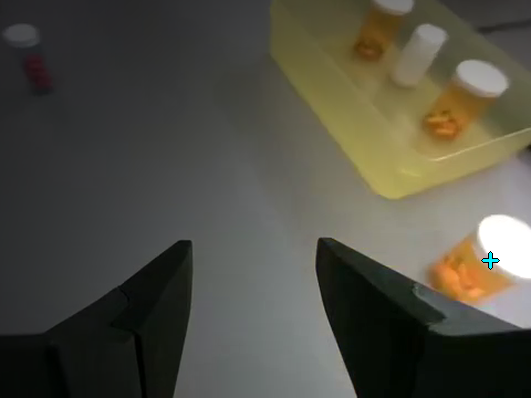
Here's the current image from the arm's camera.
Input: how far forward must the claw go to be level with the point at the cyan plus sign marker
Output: It's 9.9 cm.
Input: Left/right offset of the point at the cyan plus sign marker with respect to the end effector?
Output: It's 15.4 cm right.
